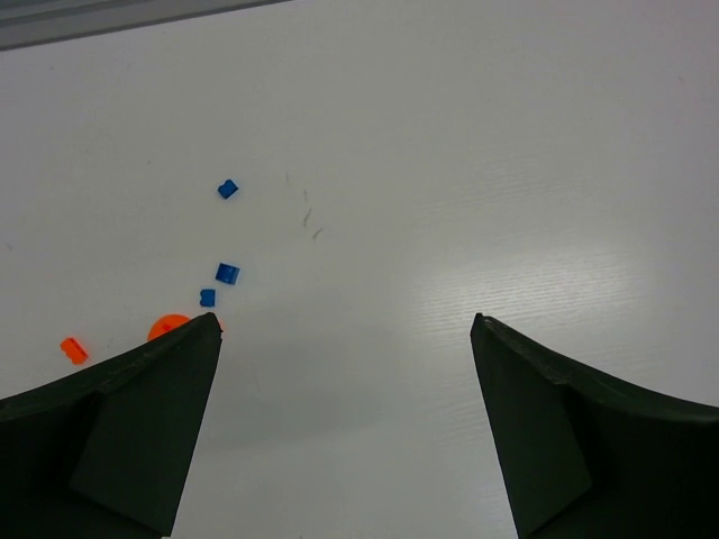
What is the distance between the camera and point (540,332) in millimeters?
Around 378 mm.
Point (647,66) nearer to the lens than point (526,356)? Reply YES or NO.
NO.
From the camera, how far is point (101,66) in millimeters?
Around 420 mm.
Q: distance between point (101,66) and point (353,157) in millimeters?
Around 261 mm.
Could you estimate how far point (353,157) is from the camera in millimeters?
Around 402 mm.
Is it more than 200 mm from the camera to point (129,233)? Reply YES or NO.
YES.
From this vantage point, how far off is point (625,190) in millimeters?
Around 390 mm.
